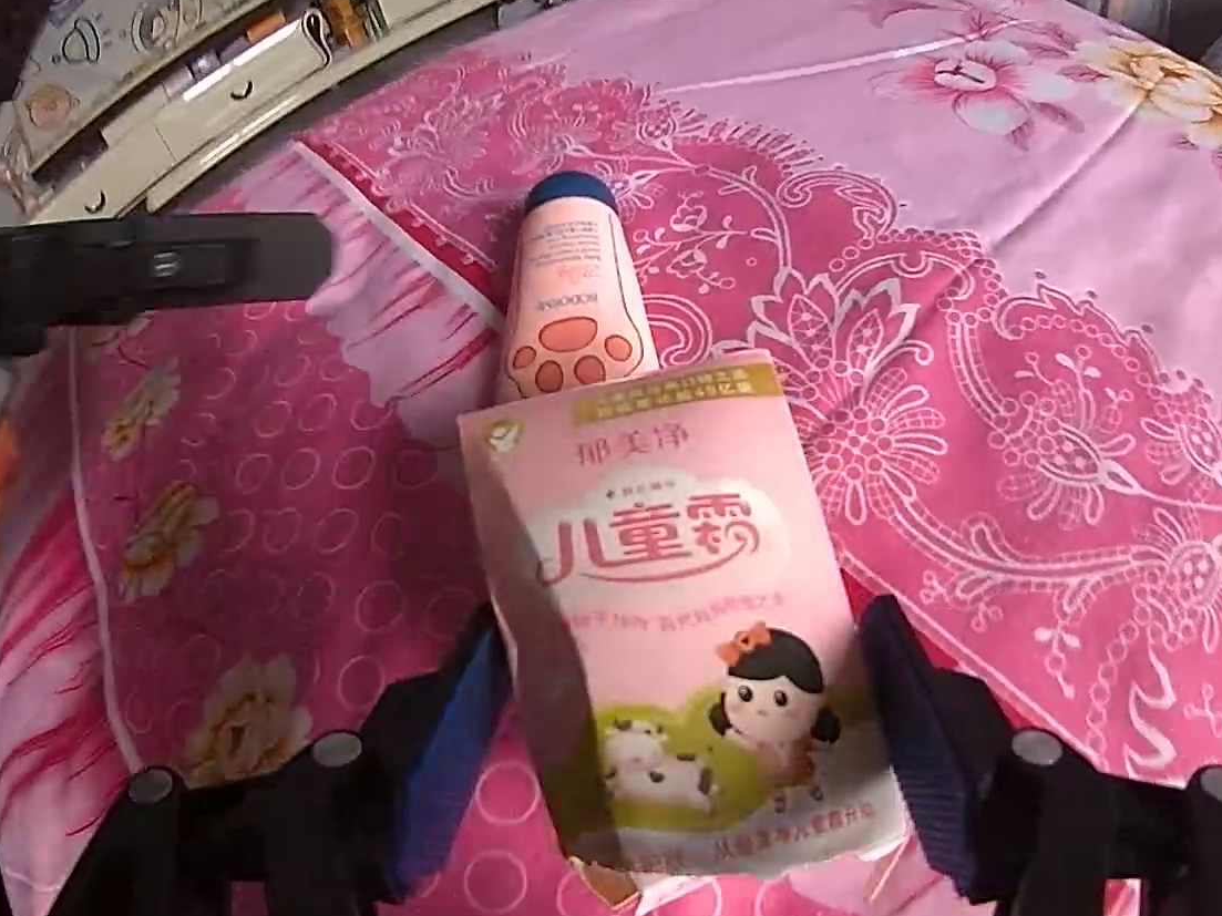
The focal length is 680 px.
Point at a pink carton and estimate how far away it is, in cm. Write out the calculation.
Position in the image: (676, 579)
Edges: (512, 670), (846, 590)
Apparent size = sqrt((846 - 512)**2 + (670 - 590)**2) = 343 px
Real size ~ 5.7 cm
Distance = focal length * real size / apparent size = 680 * 5.7 / 343 = 11.3 cm
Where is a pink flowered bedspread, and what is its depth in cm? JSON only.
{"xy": [1128, 358], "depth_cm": 17.0}
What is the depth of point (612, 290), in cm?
19.5
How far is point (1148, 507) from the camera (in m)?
0.146
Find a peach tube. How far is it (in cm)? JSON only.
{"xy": [576, 291], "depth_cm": 19.3}
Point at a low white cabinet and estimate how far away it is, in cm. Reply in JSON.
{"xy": [299, 59], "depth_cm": 164.0}
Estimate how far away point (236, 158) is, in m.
1.668
